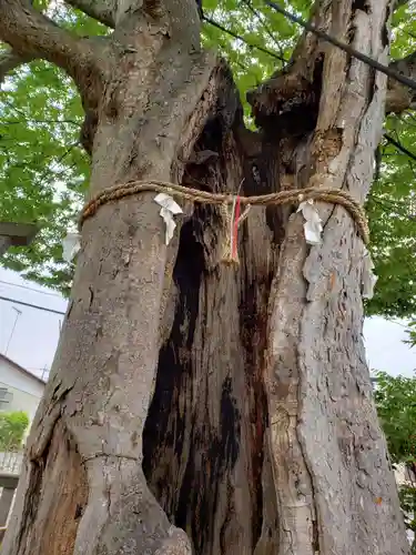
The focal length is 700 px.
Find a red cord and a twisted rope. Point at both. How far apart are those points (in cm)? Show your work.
Red cord: pixel (236, 226), depth ≈ 342.6 cm
Twisted rope: pixel (231, 202), depth ≈ 344.7 cm
Difference across the image ≈ 12.5 cm
Depth difference = 344.7 − 342.6 = 2.1 cm
Distance = √(difference across the image² + depth difference²) = √(12.5² + 2.1²) = 12.7 cm
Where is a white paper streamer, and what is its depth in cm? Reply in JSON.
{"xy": [168, 213], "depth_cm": 340.5}
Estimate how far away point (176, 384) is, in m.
3.791
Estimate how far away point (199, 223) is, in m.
4.119
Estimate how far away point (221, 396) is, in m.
3.698
